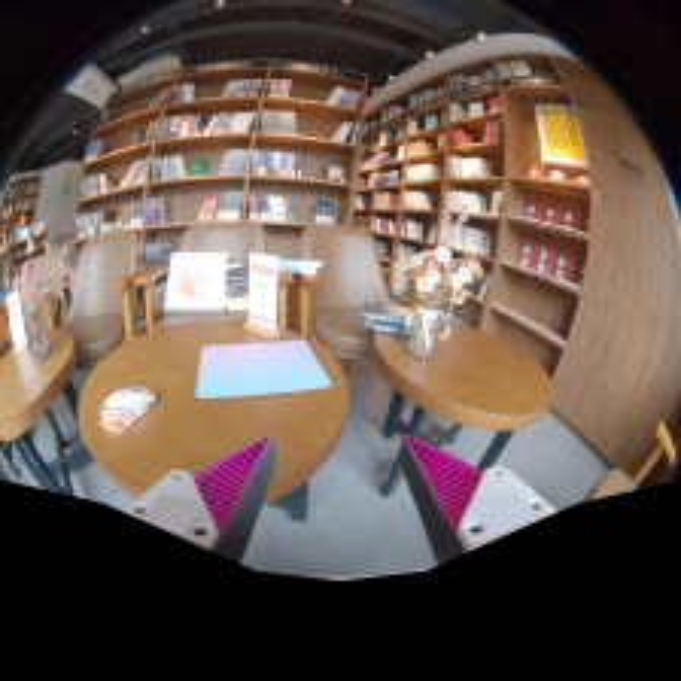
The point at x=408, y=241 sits 3.3m from the camera.
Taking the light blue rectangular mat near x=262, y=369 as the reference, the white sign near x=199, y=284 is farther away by 0.5m.
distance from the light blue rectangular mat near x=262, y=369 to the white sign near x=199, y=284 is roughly 0.8m
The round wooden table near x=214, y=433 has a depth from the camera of 0.4m.
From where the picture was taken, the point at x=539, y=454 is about 1.0m away.
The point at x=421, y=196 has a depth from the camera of 2.6m.
